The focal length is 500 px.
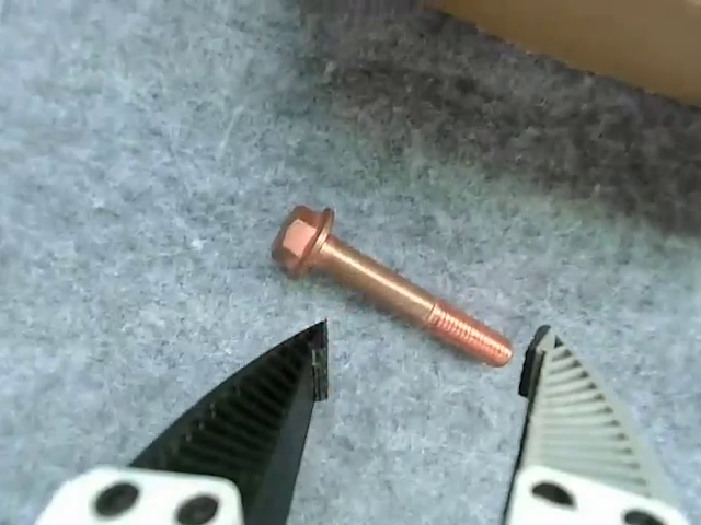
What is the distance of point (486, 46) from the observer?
0.118 metres

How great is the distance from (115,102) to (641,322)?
0.147m

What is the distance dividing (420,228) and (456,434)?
6.3 cm

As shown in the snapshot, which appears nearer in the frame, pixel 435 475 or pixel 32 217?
pixel 32 217

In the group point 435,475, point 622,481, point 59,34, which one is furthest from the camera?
point 435,475

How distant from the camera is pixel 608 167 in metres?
0.127

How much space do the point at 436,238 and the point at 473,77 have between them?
0.133 feet

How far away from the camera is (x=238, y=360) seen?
133mm

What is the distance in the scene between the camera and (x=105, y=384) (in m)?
0.132

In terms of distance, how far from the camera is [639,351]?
140mm

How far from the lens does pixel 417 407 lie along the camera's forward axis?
141 mm

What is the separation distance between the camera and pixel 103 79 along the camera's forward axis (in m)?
0.115

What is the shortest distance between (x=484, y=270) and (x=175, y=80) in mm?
90

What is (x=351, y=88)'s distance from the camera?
4.69 inches

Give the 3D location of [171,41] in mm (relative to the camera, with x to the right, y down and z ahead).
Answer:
(-39, -49, 114)

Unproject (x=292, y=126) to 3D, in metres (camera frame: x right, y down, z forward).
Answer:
(-0.012, -0.031, 0.120)

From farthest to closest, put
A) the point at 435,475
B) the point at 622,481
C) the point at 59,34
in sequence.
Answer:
the point at 435,475
the point at 59,34
the point at 622,481

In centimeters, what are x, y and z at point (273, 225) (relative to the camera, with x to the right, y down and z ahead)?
(-1.7, -0.8, 12.5)

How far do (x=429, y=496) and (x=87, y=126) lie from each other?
13.7 centimetres

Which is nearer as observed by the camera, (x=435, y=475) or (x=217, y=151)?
(x=217, y=151)

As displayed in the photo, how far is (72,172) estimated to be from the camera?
0.389ft

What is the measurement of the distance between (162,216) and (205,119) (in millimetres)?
26
